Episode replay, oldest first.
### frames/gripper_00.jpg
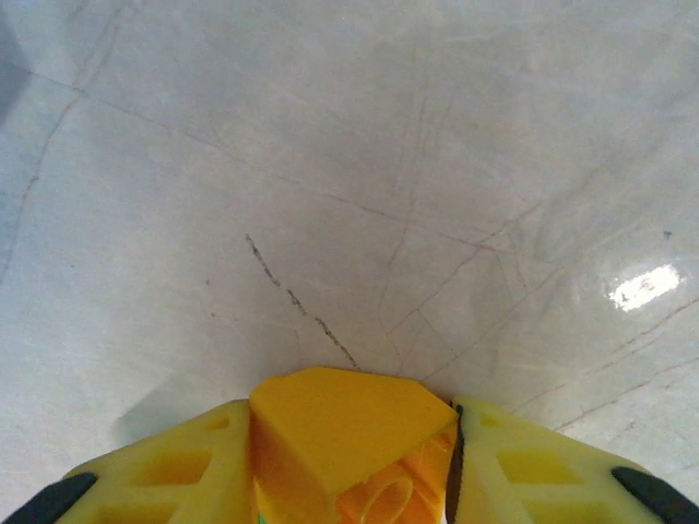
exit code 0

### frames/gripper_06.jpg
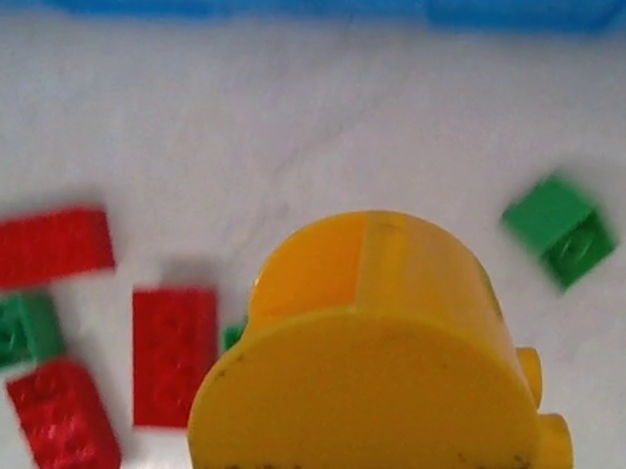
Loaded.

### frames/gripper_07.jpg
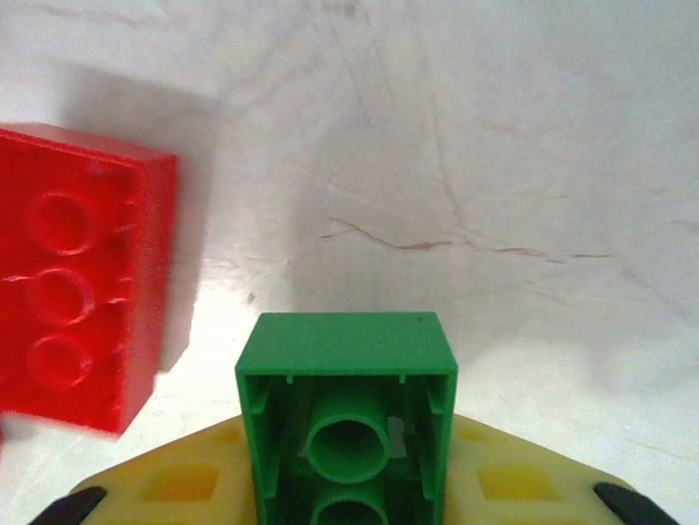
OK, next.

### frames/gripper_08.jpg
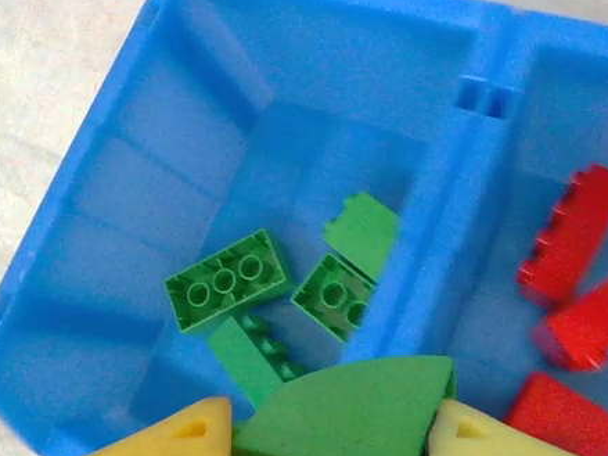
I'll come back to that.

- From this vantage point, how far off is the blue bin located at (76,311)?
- 9.8 inches
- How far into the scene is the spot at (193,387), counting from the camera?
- 11.9 inches
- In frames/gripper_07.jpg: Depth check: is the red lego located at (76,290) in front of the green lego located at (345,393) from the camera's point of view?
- No
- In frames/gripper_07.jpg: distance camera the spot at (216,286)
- 4.5 inches
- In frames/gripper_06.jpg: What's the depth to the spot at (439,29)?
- 10.5 inches
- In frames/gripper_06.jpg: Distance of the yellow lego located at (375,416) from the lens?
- 2.4 inches
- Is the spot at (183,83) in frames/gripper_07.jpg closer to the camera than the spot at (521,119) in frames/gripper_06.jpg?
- Yes
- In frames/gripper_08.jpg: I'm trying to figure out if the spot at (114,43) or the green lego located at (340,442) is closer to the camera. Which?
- The green lego located at (340,442)
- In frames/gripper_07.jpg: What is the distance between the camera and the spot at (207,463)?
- 2.7 inches
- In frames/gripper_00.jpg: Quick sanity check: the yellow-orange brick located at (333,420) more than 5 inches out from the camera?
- No
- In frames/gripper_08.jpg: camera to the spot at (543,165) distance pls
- 10.2 inches
